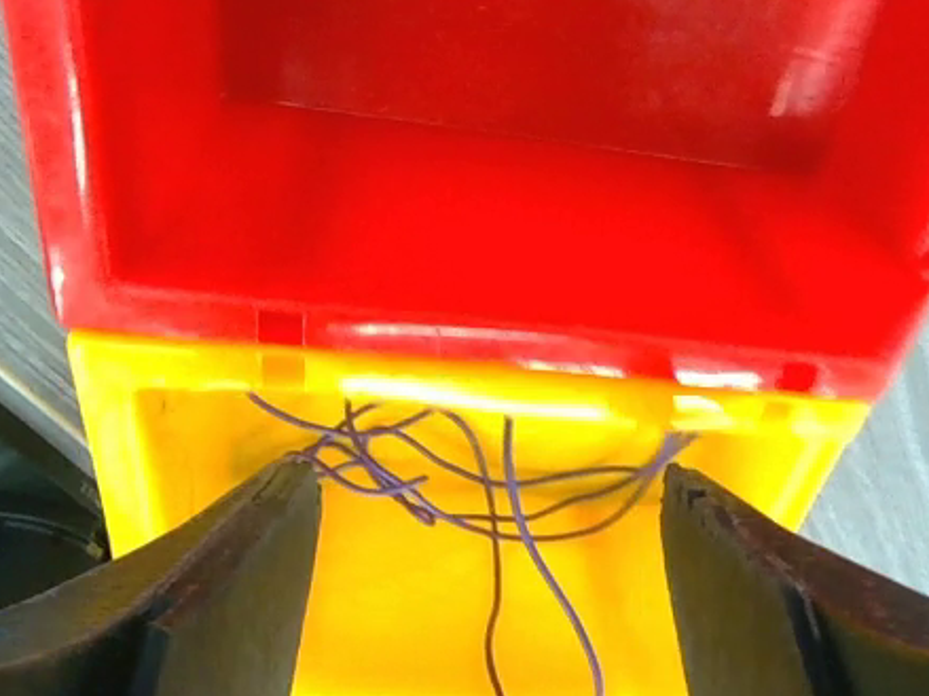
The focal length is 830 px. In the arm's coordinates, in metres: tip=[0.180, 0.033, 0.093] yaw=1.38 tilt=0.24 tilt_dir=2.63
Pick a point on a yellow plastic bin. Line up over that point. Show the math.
Yellow plastic bin: at (392, 637)
Going straight down, the gripper lands at: (464, 260)
Error right in the picture ≈ -0.023 m
Error up in the picture ≈ -0.080 m
Picture right, in the arm's axes = (cos(yaw), sin(yaw)) = (cos(1.38), sin(1.38)) = (0.190, 0.982)
Picture up, in the arm's axes = (-sin(yaw), cos(yaw)) = (-0.982, 0.190)
Move = error right * picture right + error up * picture up = -0.023 * (0.190, 0.982) + (-0.080) * (-0.982, 0.190) = (0.074, -0.038) m
Target = tip + move = (0.180, 0.033) + (0.074, -0.038) = (0.254, -0.005) m
Distance to move = sqrt(0.074^2 + (-0.038)^2) = 0.083 m
Lined up before moving (within 0.02 m)? 0.083 >= 0.02, so no
